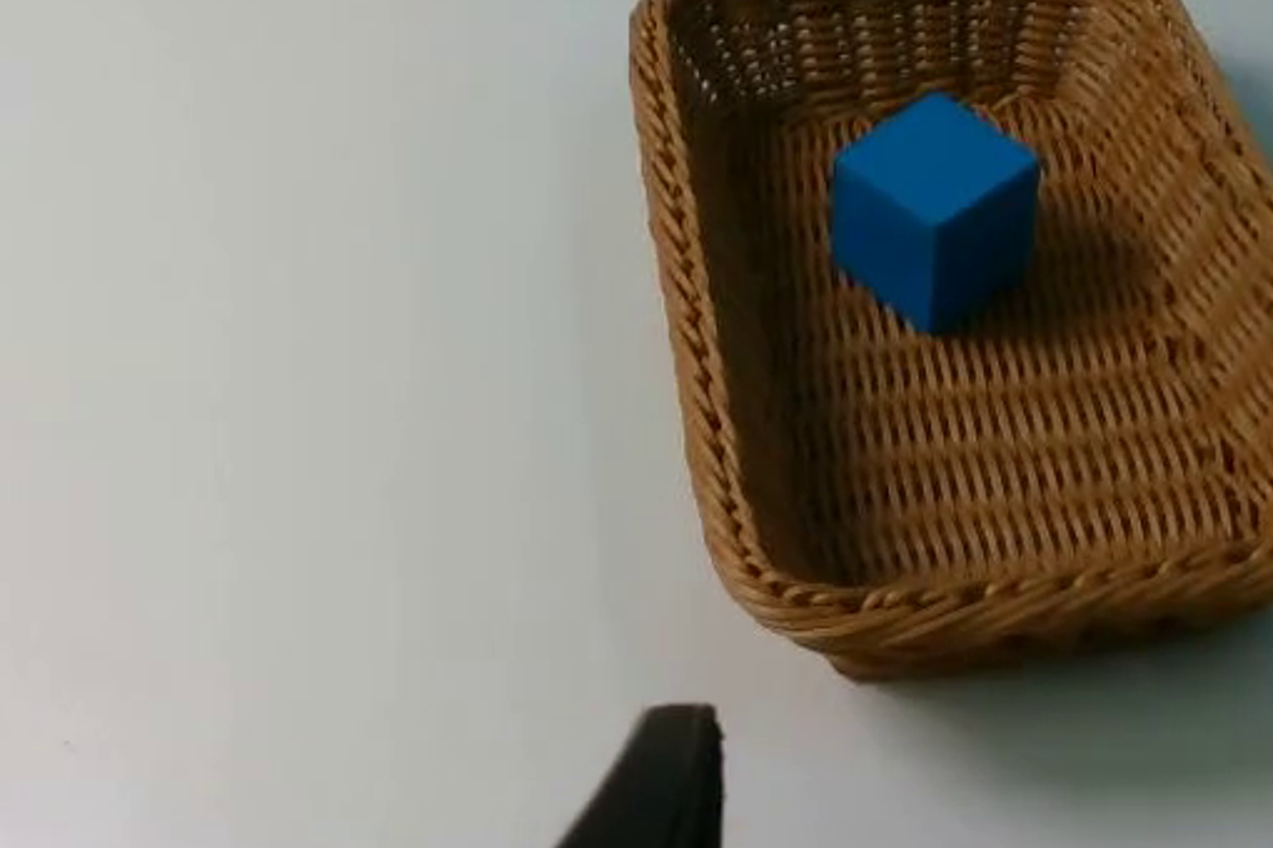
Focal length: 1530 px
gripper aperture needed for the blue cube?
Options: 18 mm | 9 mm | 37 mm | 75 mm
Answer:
75 mm
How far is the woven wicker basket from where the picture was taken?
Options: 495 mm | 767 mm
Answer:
495 mm
